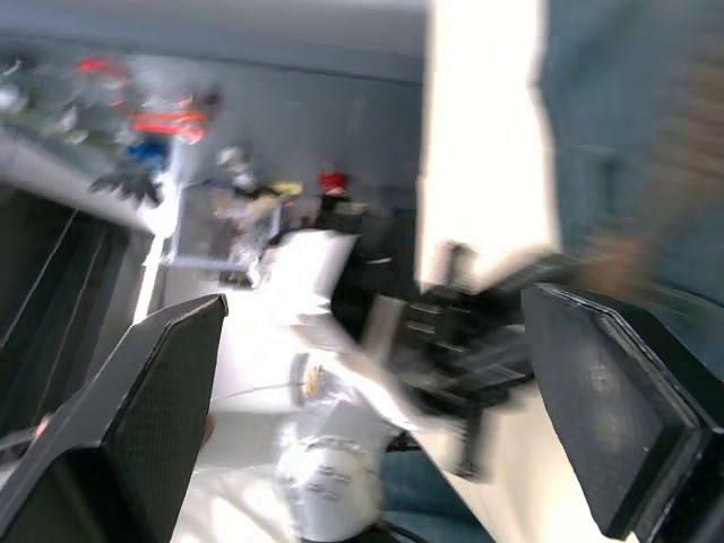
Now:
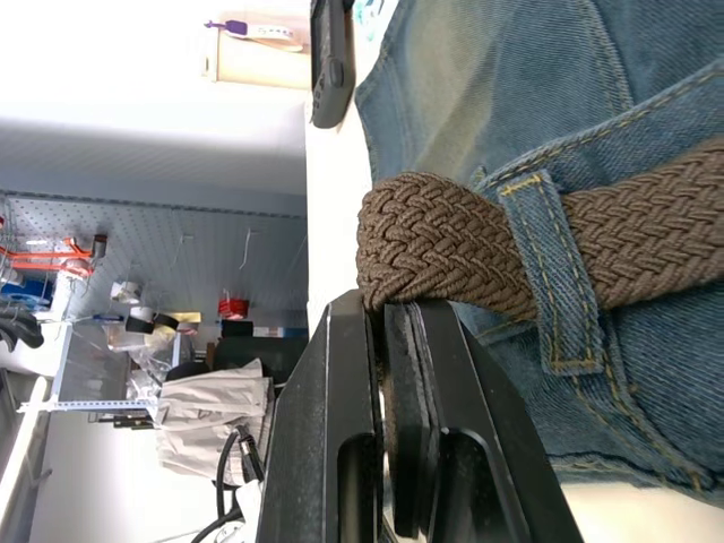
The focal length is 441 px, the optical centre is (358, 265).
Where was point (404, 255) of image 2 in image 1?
moved
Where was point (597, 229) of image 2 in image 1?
moved
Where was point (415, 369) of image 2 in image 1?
on the gripper
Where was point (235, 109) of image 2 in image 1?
out of view
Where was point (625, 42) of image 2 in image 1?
out of view
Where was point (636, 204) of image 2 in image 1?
out of view
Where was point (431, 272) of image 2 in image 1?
moved
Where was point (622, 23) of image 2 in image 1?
out of view
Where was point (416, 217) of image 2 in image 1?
moved
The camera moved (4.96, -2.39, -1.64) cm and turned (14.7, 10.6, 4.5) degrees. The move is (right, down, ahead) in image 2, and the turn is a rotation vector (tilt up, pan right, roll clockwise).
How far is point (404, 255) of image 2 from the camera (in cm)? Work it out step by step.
Match in image 1: it moved, so can't triangulate
Estimated depth ≈ 8.4 cm
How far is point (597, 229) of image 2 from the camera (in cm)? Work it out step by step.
Match in image 1: it moved, so can't triangulate
Estimated depth ≈ 9.5 cm
